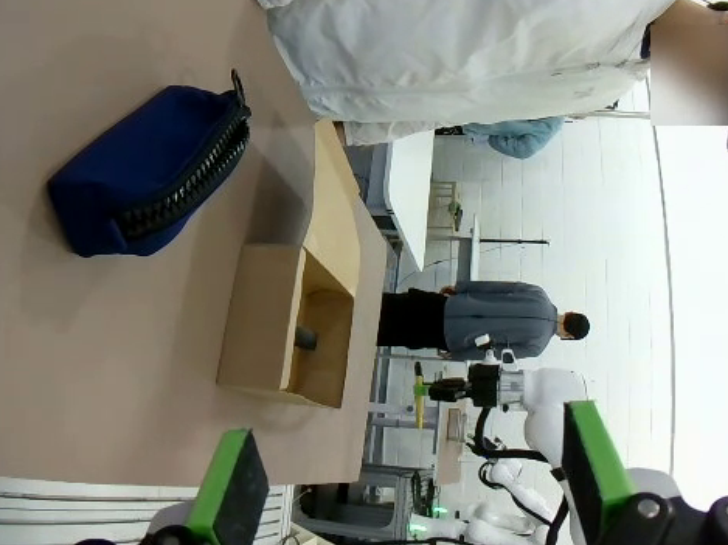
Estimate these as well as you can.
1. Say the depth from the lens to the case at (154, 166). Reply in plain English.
Looking through the camera, the case at (154, 166) is about 42.8 centimeters away.
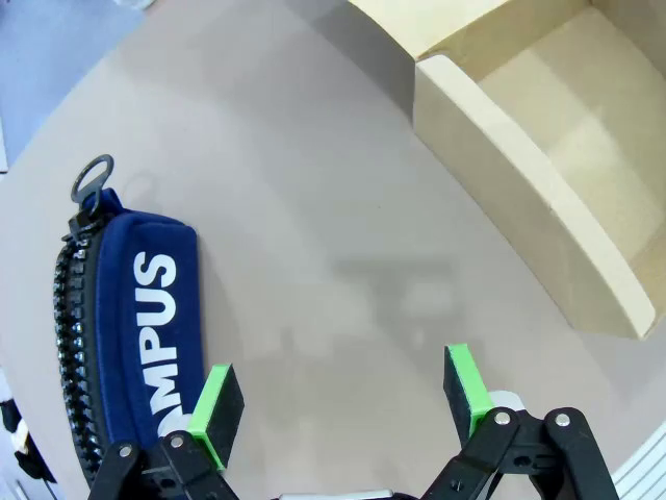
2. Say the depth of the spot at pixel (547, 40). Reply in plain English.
Looking through the camera, the spot at pixel (547, 40) is about 24.7 centimeters away.
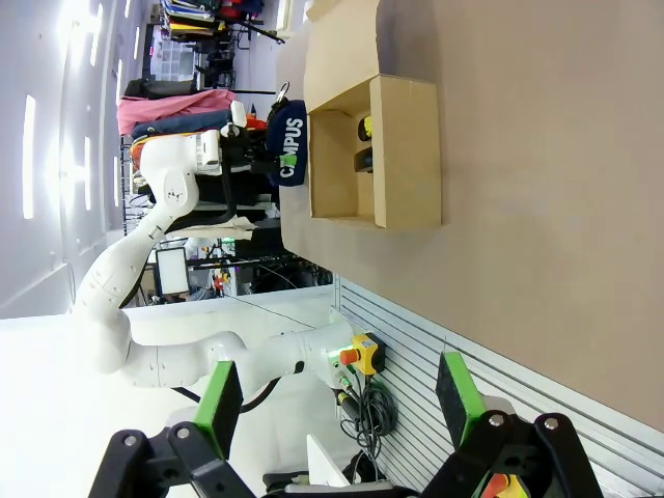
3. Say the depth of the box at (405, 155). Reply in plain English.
Looking through the camera, the box at (405, 155) is about 41.8 centimeters away.
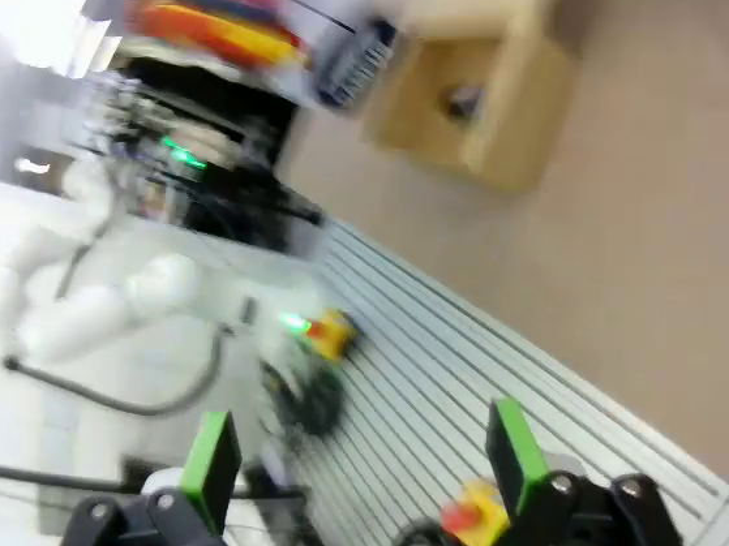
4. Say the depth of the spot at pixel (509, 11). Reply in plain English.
Looking through the camera, the spot at pixel (509, 11) is about 46.1 centimeters away.
